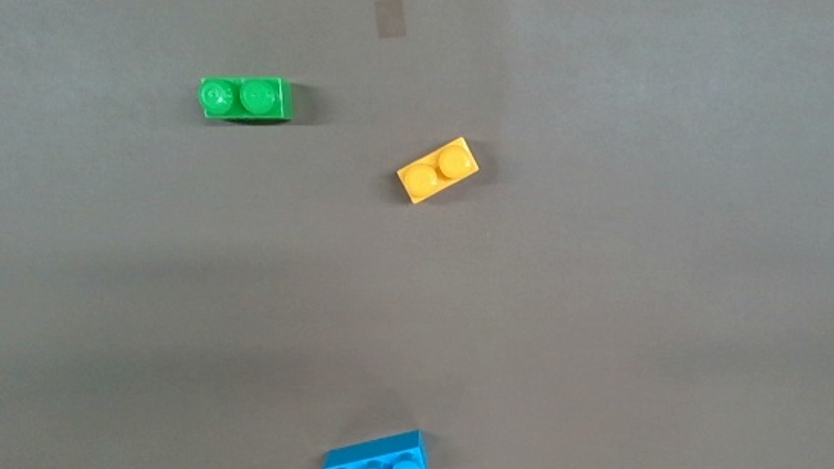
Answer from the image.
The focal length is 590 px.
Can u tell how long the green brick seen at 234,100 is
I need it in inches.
2.7 in.
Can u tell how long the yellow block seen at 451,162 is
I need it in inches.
2.4 in.
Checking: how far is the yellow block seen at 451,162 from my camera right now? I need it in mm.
478 mm.
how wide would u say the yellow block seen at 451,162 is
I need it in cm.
3.1 cm.
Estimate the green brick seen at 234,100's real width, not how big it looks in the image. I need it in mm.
32 mm.
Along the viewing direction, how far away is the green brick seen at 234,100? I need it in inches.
18.0 in.
